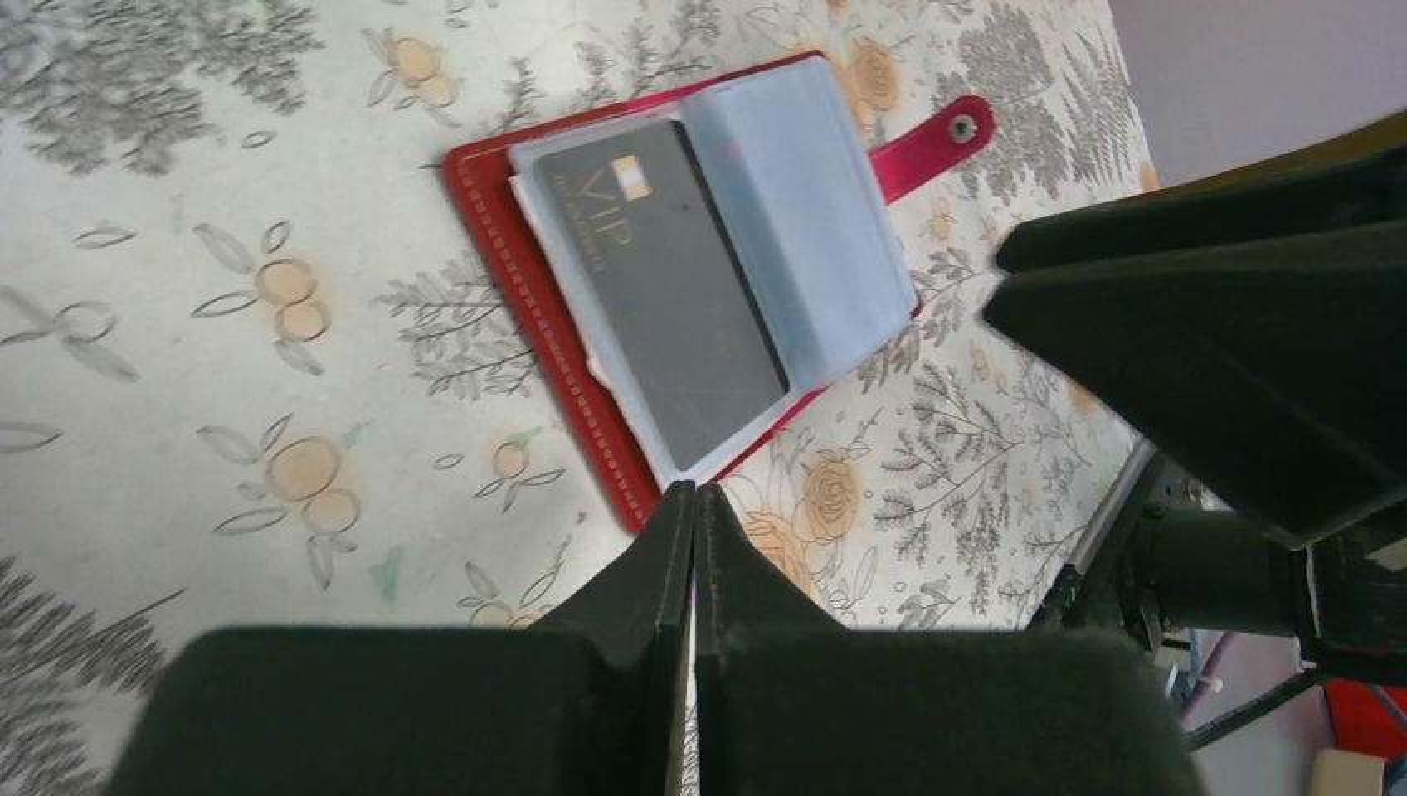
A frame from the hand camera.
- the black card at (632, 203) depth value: 18.5 centimetres
